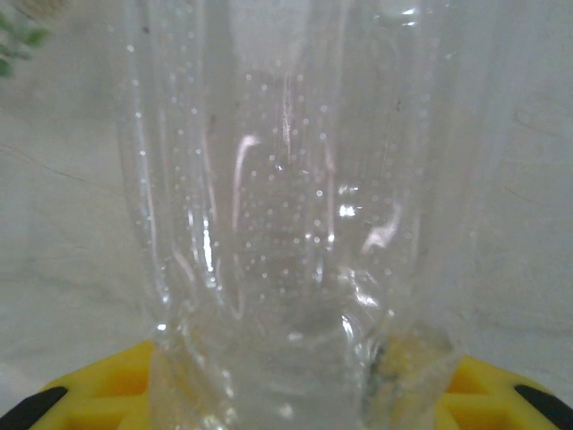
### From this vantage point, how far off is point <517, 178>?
The camera is 14.2 cm from point <517, 178>.

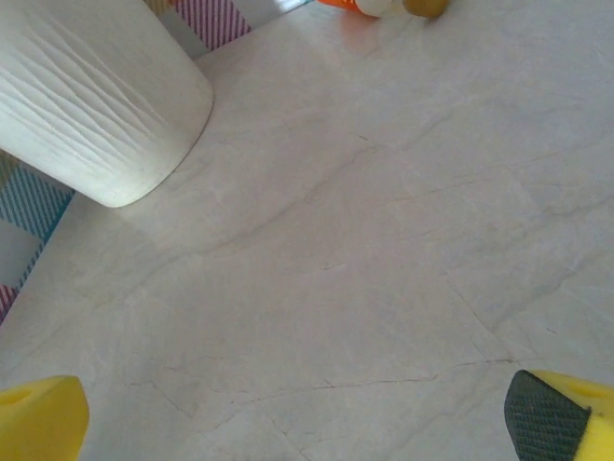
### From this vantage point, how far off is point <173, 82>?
The camera is 47.1 cm from point <173, 82>.

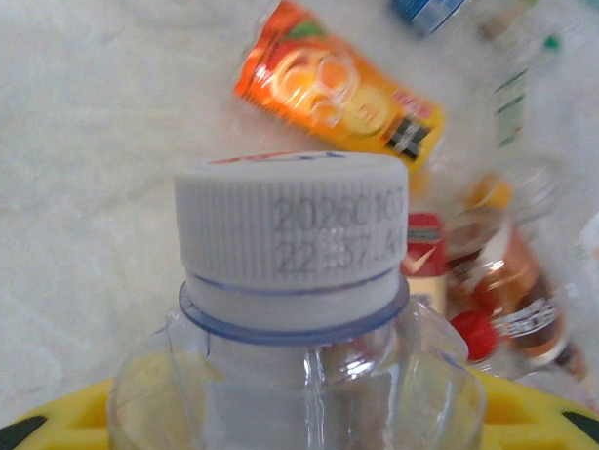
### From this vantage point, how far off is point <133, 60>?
The camera is 23.9 cm from point <133, 60>.

